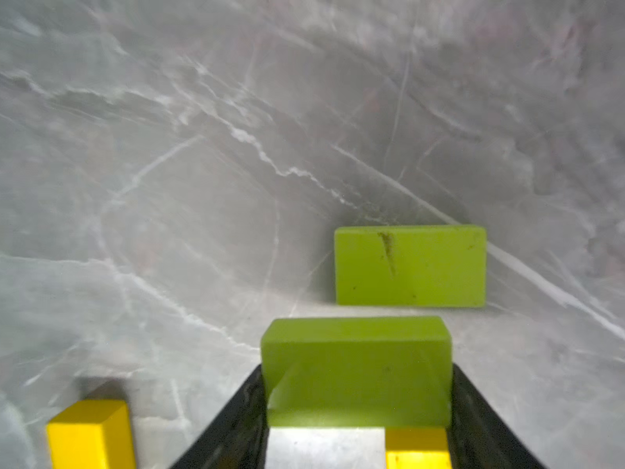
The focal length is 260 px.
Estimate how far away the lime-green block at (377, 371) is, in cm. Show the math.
Physical span ≈ 5.8 cm
Edge pixels: (262, 371), (451, 371)
Apparent span = 451 - 262 = 189 px
Depth = focal length * physical span / apparent span = 260 * 5.8 / 189 = 8.0 cm
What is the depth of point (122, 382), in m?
0.139
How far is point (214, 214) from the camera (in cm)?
12.7
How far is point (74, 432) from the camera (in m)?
0.127
